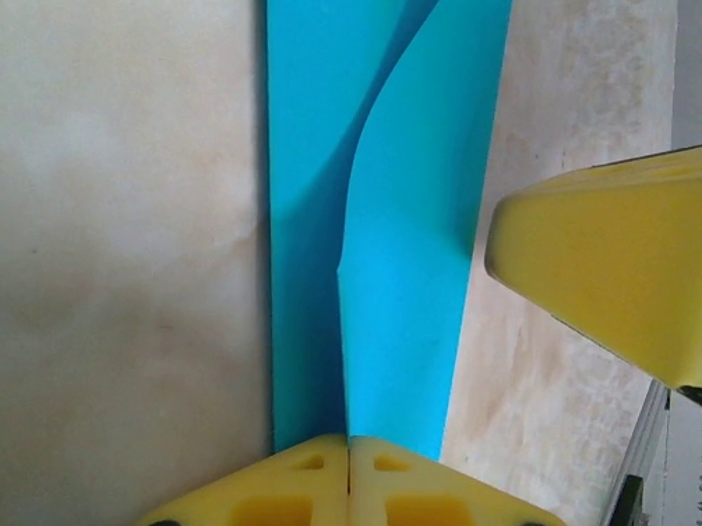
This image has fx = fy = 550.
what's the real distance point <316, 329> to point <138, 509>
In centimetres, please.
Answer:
4 centimetres
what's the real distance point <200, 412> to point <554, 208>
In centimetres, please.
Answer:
6 centimetres
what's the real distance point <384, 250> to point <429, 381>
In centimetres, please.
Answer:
3 centimetres
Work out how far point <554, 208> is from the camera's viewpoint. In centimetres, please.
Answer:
9 centimetres
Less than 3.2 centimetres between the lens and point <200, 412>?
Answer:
no
